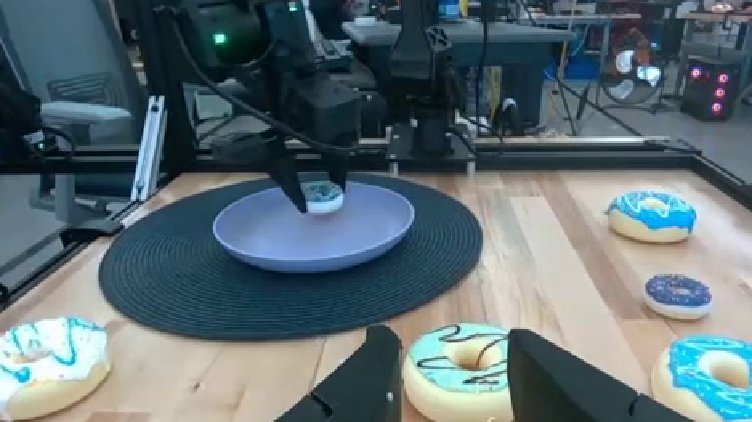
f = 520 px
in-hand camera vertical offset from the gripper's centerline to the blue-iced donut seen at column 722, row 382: down by 12.1 centimeters
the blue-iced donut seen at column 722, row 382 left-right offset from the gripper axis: right by 17.7 centimeters
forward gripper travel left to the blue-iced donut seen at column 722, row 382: 16.5 centimeters
